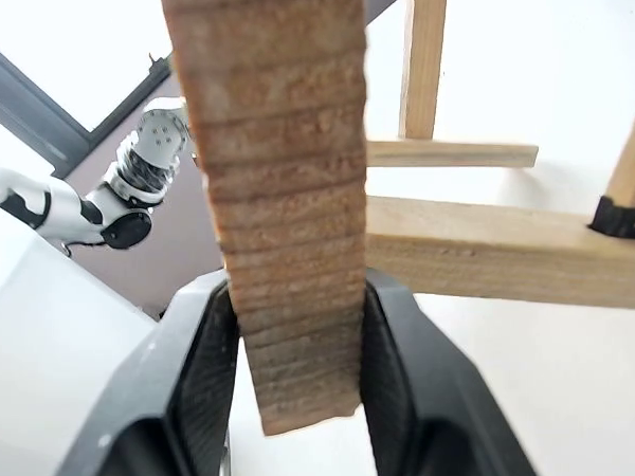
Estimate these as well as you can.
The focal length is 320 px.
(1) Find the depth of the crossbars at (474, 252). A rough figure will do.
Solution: Depth: 0.11 meters.
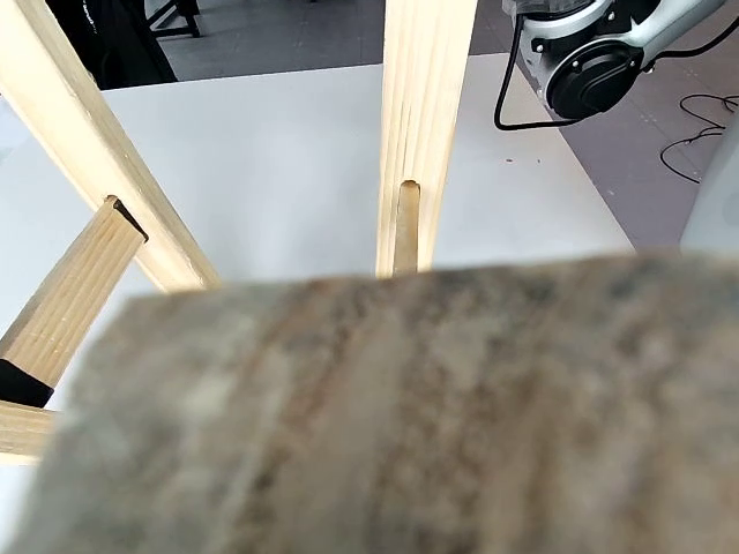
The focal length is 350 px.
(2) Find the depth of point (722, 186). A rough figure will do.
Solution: Depth: 0.23 meters.
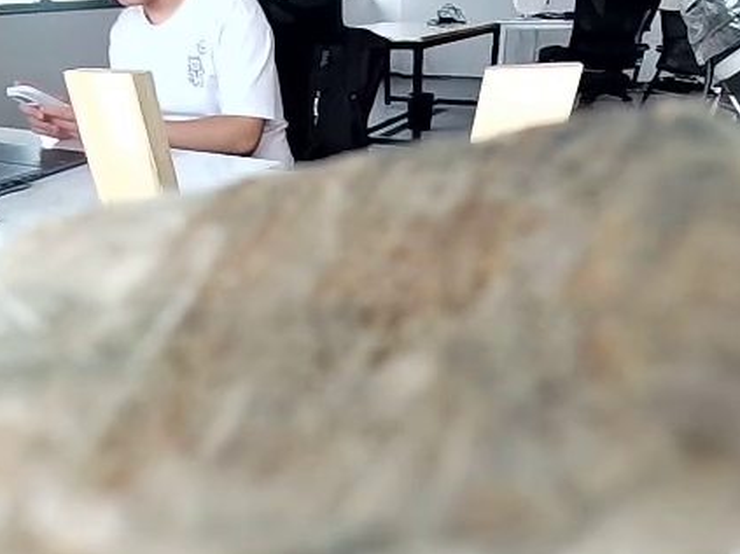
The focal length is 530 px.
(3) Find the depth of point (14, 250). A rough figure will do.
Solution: Depth: 0.08 meters.
